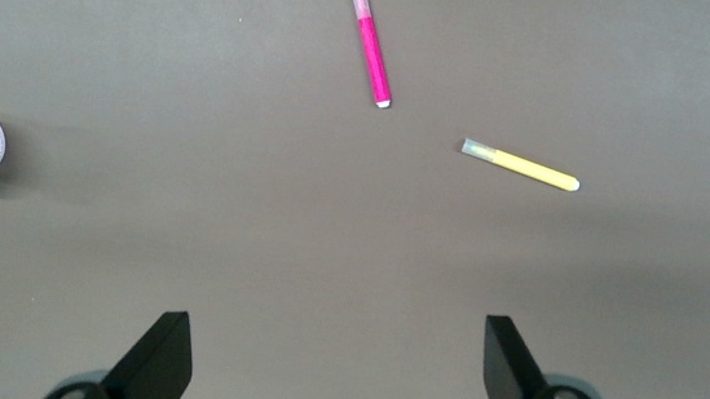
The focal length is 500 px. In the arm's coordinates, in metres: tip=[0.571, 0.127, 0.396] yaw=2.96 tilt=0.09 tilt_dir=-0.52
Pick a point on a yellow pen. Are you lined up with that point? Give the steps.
Yellow pen: pixel (521, 167)
Where the gripper would land: (393, 167)
Offset right in the picture ≈ 0.140 m
Offset up in the picture ≈ 0.001 m
Picture right, in the arm's axes = (cos(yaw), sin(yaw)) = (cos(2.96), sin(2.96)) = (-0.984, 0.181)
Picture up, in the arm's axes = (-sin(yaw), cos(yaw)) = (-0.181, -0.984)
Move = offset right × picture right + offset up × picture up = 0.140 × (-0.984, 0.181) + 0.001 × (-0.181, -0.984) = (-0.138, 0.024) m
Target = tip + move = (0.571, 0.127) + (-0.138, 0.024) = (0.433, 0.151) m
Distance to move = √((-0.138)² + 0.024²) = 0.140 m
Lined up (within 0.02 m)? 0.140 ≥ 0.02, so no
